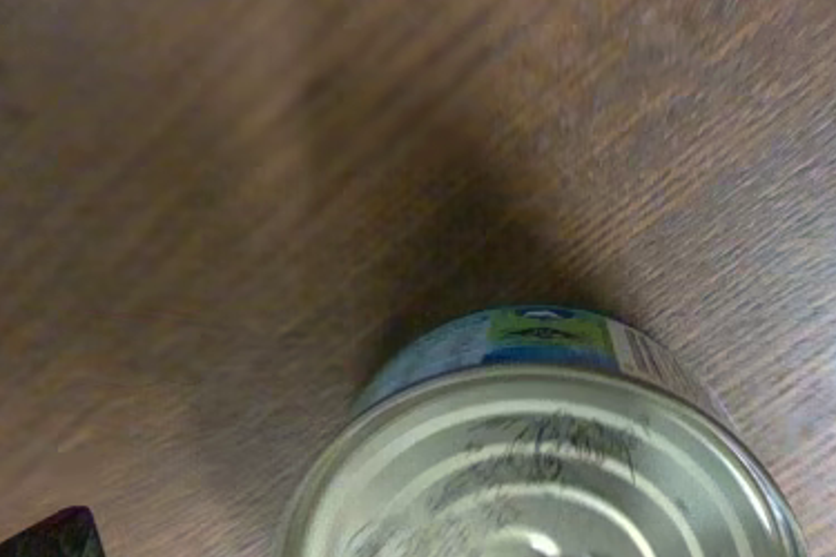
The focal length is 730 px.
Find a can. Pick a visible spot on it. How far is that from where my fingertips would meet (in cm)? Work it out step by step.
Where the fingertips would meet: at (477, 546), depth ≈ 9.5 cm
Can: at (542, 535), depth ≈ 9.9 cm
Forward = object depth − fingertip depth = 9.9 − 9.5 = 0.4 cm
Right of the fingertips ≈ 0.9 cm
Down from the fingertips ≈ 0.0 cm
Total distance = √(forward² + right² + down²) = √(0.4² + 0.9² + 0.0²) = 1.0 cm
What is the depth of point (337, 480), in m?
0.10
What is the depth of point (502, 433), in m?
0.10
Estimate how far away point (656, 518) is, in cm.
9.7
